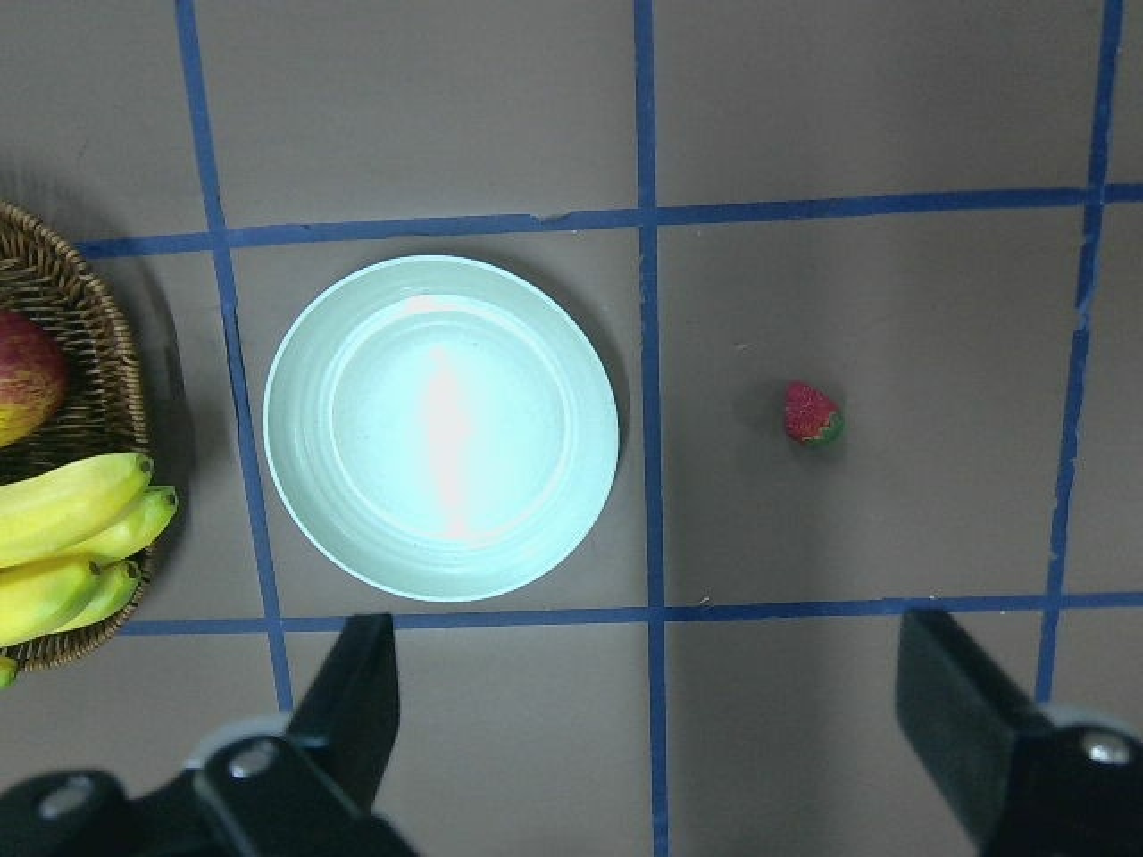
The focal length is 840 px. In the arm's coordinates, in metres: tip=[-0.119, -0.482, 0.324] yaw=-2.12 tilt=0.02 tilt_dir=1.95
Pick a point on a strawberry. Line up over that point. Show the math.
Strawberry: pixel (815, 420)
Spot straight below the gripper: (626, 367)
Offset right in the picture ≈ 0.101 m
Offset up in the picture ≈ -0.026 m
Picture right, in the arm's axes = (cos(yaw), sin(yaw)) = (cos(-2.12), sin(-2.12)) = (-0.522, -0.853)
Picture up, in the arm's axes = (-sin(yaw), cos(yaw)) = (0.853, -0.522)
Move = offset right · picture right + offset up · picture up = 0.101 · (-0.522, -0.853) + (-0.026) · (0.853, -0.522) = (-0.075, -0.073) m
New position = tip + move = (-0.119, -0.482) + (-0.075, -0.073) = (-0.194, -0.555) m
Length of the move = √((-0.075)² + (-0.073)²) = 0.105 m
Lined up before moving (within 0.02 m)? 0.105 ≥ 0.02, so no
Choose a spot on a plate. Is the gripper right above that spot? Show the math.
Plate: pixel (442, 424)
Spot straight below the gripper: (626, 367)
Offset right in the picture ≈ -0.106 m
Offset up in the picture ≈ -0.030 m
Picture right, in the arm's axes = (cos(yaw), sin(yaw)) = (cos(-2.12), sin(-2.12)) = (-0.522, -0.853)
Picture up, in the arm's axes = (-sin(yaw), cos(yaw)) = (0.853, -0.522)
Move = offset right · picture right + offset up · picture up = -0.106 · (-0.522, -0.853) + (-0.030) · (0.853, -0.522) = (0.030, 0.106) m
New position = tip + move = (-0.119, -0.482) + (0.030, 0.106) = (-0.089, -0.376) m
Length of the move = √(0.030² + 0.106²) = 0.110 m
Lined up (within 0.02 m)? 0.110 ≥ 0.02, so no
